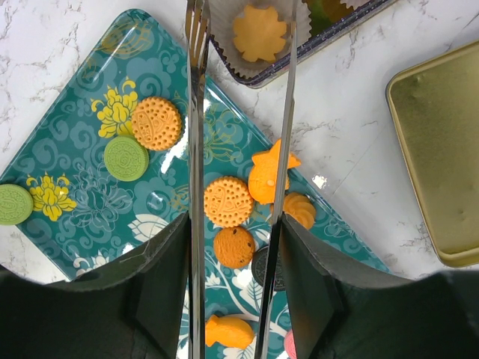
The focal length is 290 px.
Working rightmost-first in the camera view, which should be grasped before the other, the green disc at pixel <16, 198> or the ridged orange round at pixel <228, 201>? -> The ridged orange round
Seen from the camera, which direction should I sweep my arm to get from the green disc at pixel <16, 198> over to the black disc at pixel <258, 265>: left or right? -> Right
Suppose the image is a map with north at the bottom. Is the black disc at pixel <258, 265> north of the ridged orange round? -> Yes
If this photo were rotated 180 degrees, which would then sit nearer the bottom edge, the ridged orange round or the black disc at pixel <258, 265>? -> The ridged orange round
